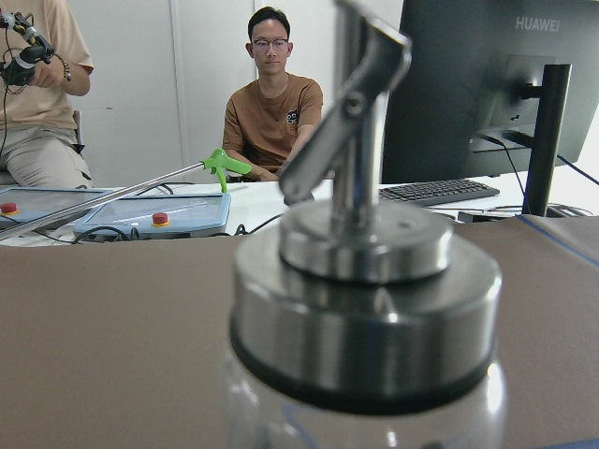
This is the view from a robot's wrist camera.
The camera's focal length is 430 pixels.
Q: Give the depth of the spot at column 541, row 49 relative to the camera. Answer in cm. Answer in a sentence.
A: The scene depth at the spot at column 541, row 49 is 74.9 cm.
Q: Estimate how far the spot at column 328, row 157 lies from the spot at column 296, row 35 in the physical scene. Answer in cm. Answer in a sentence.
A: The 3D distance between the spot at column 296, row 35 and the spot at column 328, row 157 comes to 235.9 cm.
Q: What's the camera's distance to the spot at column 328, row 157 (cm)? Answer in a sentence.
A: The spot at column 328, row 157 sits 19.6 cm from the camera.
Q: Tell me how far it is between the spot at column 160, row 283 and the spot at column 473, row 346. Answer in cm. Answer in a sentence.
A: The straight-line distance between the spot at column 160, row 283 and the spot at column 473, row 346 is 35.6 cm.
